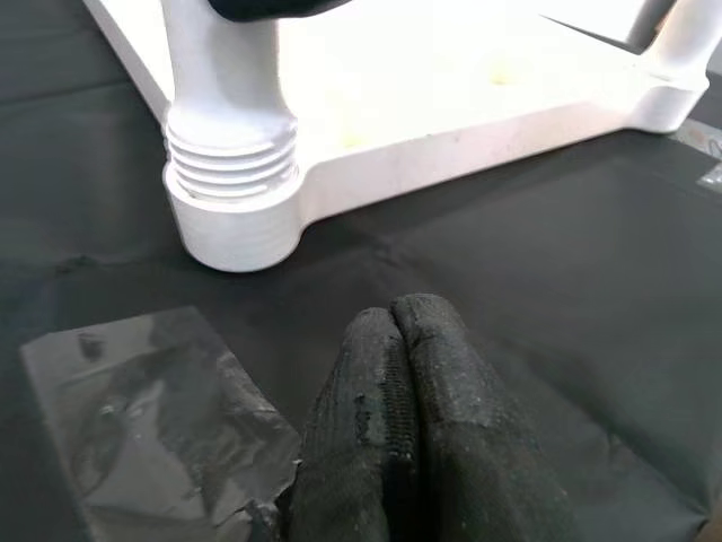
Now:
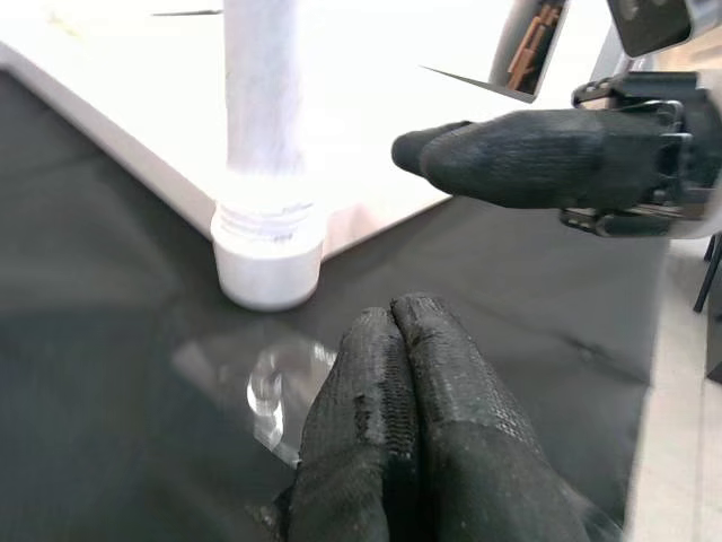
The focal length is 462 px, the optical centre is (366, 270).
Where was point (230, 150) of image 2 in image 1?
moved
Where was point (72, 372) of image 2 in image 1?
out of view
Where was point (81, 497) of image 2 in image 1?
out of view
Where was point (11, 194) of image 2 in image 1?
out of view
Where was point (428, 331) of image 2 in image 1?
on the gripper
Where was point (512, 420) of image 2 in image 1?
on the gripper
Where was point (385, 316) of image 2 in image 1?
on the gripper
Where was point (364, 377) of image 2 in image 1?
on the gripper
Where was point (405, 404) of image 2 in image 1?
on the gripper
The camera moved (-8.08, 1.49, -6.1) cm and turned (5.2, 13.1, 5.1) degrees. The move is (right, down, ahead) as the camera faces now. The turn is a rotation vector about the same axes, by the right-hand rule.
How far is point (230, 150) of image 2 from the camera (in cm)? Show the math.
Same point in image 1: it moved, so can't triangulate
Depth ~ 20.0 cm
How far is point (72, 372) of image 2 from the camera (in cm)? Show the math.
Same point in image 1: out of view, so can't triangulate
Depth ~ 17.6 cm
